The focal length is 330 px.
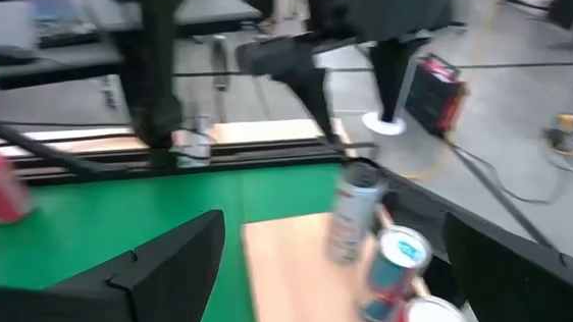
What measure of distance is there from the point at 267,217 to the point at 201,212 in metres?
0.12

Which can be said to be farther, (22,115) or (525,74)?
(525,74)

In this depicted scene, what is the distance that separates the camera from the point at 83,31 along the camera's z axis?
3.174 feet

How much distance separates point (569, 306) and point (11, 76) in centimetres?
109.0

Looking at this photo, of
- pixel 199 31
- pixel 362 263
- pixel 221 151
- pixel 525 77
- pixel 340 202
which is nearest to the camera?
pixel 340 202

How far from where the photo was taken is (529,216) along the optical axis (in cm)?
178.3

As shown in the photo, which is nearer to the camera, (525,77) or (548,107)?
(548,107)

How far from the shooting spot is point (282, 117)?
240.2 centimetres

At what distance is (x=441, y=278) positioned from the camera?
2.899 feet

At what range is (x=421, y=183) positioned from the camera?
1.95m

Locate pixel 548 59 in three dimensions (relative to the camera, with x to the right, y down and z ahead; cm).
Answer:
(299.7, -116.5, 360.6)

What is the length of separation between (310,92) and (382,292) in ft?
0.78

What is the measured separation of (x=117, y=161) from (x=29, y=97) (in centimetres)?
228.4

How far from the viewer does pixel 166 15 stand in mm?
467

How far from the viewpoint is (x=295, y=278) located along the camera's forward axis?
17.76 inches

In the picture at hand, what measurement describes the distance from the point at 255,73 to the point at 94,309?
0.22 metres

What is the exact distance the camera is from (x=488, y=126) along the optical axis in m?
2.50

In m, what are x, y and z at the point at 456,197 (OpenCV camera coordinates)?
(1.002, 0.213, 1.881)

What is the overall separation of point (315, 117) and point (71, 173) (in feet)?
1.77

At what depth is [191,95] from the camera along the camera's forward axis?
2.56m

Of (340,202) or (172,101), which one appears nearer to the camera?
(340,202)

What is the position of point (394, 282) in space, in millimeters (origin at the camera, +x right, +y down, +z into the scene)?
(115, 130, 342)

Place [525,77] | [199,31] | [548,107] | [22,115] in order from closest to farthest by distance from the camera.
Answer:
[199,31], [22,115], [548,107], [525,77]
